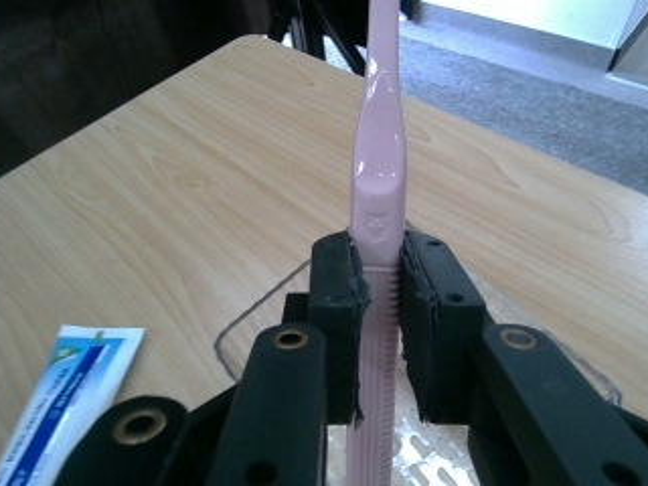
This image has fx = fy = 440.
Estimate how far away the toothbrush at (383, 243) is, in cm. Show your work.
Physical size: about 1.1 cm
Edges: (352, 242), (401, 244)
Apparent size = sqrt((401 - 352)^2 + (244 - 242)^2) = 49 px
Depth = focal length * physical size / apparent size = 440 * 1.1 / 49 = 9.9 cm
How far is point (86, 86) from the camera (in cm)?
114.2
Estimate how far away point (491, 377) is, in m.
0.067
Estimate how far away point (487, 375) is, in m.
0.069
